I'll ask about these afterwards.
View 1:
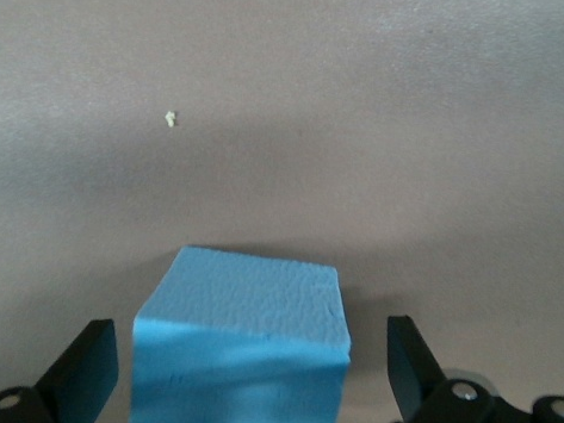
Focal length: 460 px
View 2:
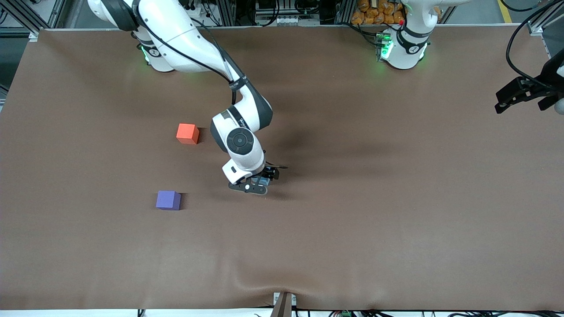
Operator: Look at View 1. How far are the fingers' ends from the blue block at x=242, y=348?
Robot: 1.8 inches
